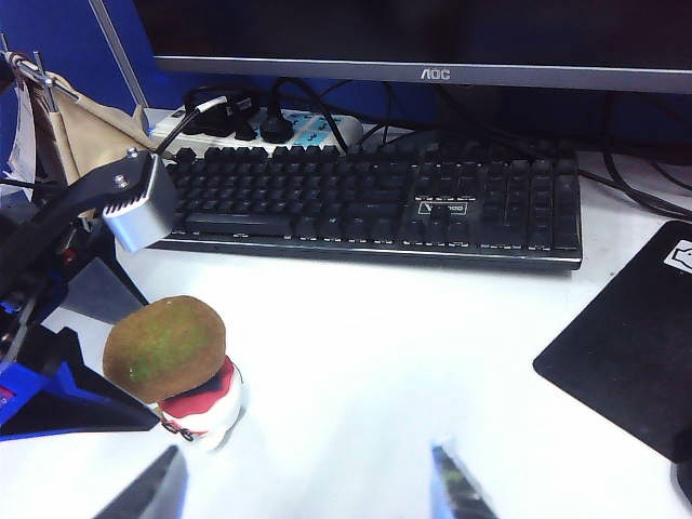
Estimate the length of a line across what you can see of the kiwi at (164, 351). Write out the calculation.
Physical span: about 5.5 cm
Endpoints: (145, 306), (182, 391)
Span in pixels = sqrt((182 - 145)^2 + (391 - 306)^2) = 93 px
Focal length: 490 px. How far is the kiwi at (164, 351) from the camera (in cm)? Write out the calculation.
Depth = focal length * physical span / span in pixels = 490 * 5.5 / 93 = 29.0 cm
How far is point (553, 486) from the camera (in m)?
0.29
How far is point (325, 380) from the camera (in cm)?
36.5
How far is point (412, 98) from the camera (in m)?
0.58
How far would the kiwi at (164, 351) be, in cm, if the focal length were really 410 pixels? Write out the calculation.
Depth = focal length * physical span / span in pixels = 410 * 5.5 / 93 = 24.2 cm
